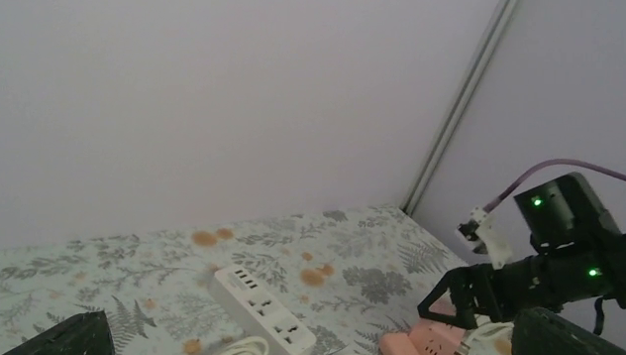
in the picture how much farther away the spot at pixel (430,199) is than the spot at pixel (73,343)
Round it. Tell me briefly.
About 0.93 m further away.
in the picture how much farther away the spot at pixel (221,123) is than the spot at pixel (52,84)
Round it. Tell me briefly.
About 0.16 m further away.
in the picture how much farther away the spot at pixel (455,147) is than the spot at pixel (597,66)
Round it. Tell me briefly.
About 0.21 m further away.
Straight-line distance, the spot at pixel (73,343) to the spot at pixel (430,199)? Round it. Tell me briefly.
Around 0.99 m, point to point.
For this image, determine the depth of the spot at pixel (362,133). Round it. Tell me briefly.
0.81 m or so.
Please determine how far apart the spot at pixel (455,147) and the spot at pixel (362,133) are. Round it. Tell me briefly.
Around 0.27 m, point to point.
